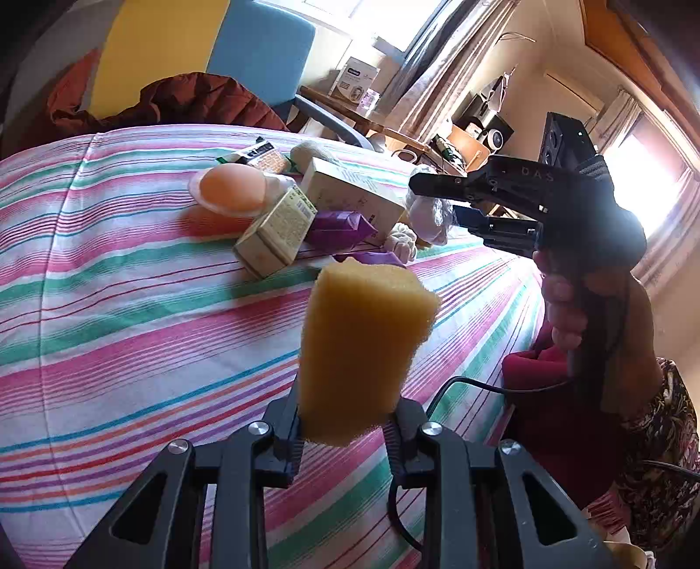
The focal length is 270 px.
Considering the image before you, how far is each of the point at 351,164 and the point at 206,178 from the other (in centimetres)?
33.0

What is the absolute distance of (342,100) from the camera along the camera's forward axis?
100.4 cm

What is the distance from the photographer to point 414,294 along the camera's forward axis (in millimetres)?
72

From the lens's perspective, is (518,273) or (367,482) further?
(518,273)

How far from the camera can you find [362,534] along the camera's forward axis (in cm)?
9.5

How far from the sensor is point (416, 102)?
1285mm

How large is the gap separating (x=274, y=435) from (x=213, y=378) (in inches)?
2.41

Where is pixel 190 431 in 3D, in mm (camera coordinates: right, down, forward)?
(-69, 57, 97)

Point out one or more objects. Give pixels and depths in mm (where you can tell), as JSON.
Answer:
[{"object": "yellow sponge", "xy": [362, 345], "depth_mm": 74}, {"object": "striped tablecloth", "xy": [131, 350], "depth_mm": 104}, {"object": "black cable", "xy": [435, 400]}]

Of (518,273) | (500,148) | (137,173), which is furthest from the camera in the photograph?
(500,148)

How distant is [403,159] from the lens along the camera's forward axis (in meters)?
1.174

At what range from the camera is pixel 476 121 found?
5.984 feet

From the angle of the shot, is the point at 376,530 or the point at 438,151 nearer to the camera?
the point at 376,530

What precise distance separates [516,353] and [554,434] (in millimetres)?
112

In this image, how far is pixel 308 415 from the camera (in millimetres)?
86

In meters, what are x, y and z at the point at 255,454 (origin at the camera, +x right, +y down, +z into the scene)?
(-0.026, 0.045, 0.068)

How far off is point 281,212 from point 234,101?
1.613 ft

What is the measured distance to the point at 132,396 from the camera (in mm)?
92
